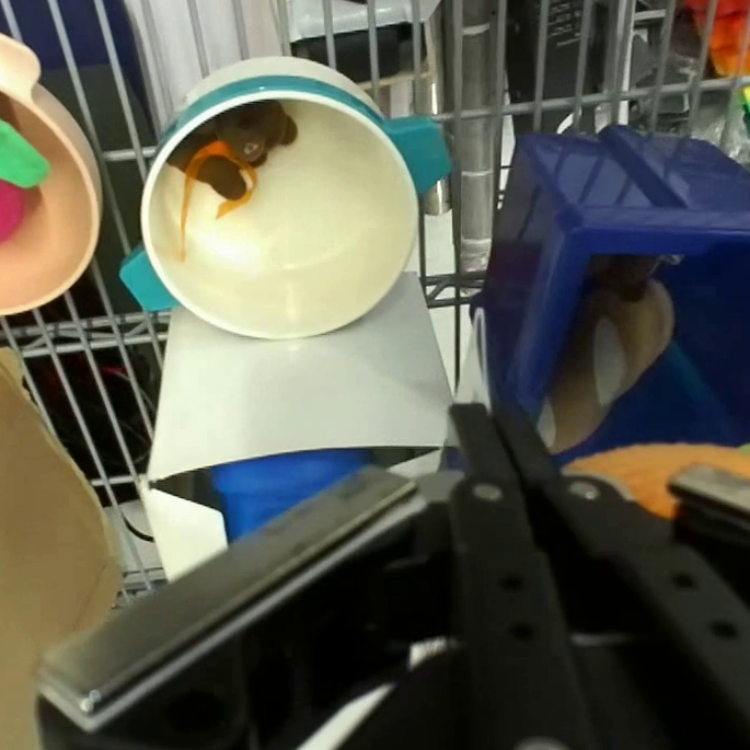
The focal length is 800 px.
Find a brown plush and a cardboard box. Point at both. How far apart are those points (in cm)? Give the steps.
Brown plush: at (255, 128), depth ≈ 36.3 cm
Cardboard box: at (343, 389), depth ≈ 37.4 cm
Offset in the image plane ≈ 12.4 cm
Depth offset = 37.4 − 36.3 = 1.1 cm
Total distance = √(offset in the image plane² + depth offset²) = √(12.4² + 1.1²) = 12.4 cm
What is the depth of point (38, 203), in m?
0.375
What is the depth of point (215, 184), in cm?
38.6
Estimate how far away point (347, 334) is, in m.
0.400
